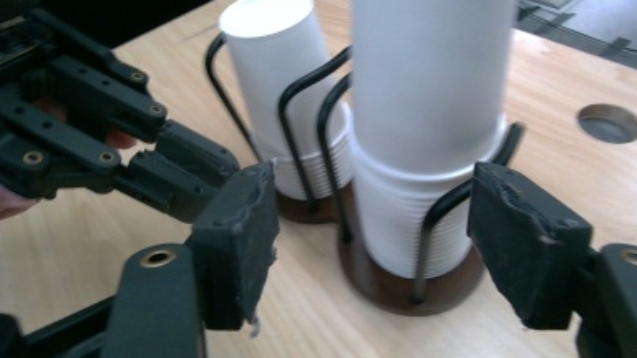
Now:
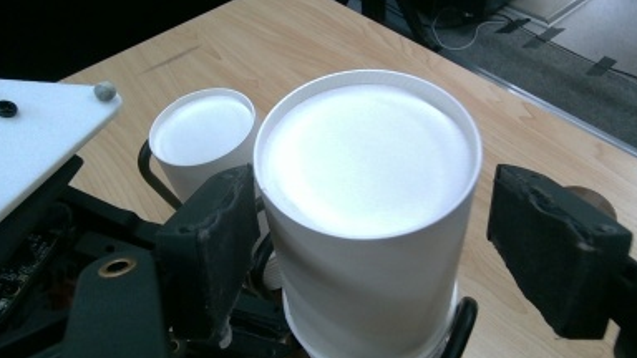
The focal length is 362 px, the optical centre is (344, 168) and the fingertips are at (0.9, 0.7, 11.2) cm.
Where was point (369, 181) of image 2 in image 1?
out of view
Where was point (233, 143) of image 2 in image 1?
[297, 19]
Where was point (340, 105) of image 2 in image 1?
out of view
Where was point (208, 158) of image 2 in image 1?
[277, 30]
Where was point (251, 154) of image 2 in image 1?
[312, 31]
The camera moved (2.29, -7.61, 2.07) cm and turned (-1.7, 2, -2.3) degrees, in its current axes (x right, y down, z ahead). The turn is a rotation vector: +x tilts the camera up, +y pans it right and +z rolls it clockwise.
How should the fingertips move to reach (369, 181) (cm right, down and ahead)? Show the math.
In image 1: out of view, so can't triangulate
Depth by eye ≈ 8.5 cm
Right of the camera = (x - centre x) × depth / focal length = (369 - 344) × 8.5 / 362 = 0.6 cm
Down from the camera = (y - centre y) × depth / focal length = (181 - 168) × 8.5 / 362 = 0.3 cm
Offset = (right, down, depth) - fingertips = (0.6, 0.3, 8.5) - (0.9, 0.7, 11.2) = (-0.3, -0.4, -2.7) cm
Would the fingertips close on that exact spot? maybe
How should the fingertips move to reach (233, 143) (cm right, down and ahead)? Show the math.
In image 1: (297, 19)
Lens distortion: small
Corrected for the turn = (297, 19) rotated by (1.7, -2, 2.3) degrees = (290, 3)
Shift in y = 3 - 143 = -140 px
Pixels from centre = 3 - 168 = -165 px
Depth = (focal length × move down - pixels from centre × move ahead) / shift = (362 × (-7.61) - (-165) × 2.07) / (-140) = (-2754.82 - (-341.55)) / (-140) = -2413.27 / (-140) = 17.2 cm
Right of the camera = (x - centre x) × depth / focal length = (233 - 344) × 17.2 / 362 = -5.3 cm
Down from the camera = (y - centre y) × depth / focal length = (143 - 168) × 17.2 / 362 = -1.2 cm
Offset = (right, down, depth) - fingertips = (-5.3, -1.2, 17.2) - (0.9, 0.7, 11.2) = (-6.2, -1.9, 6.0) cm
Would the fingertips close on that exact spot? no
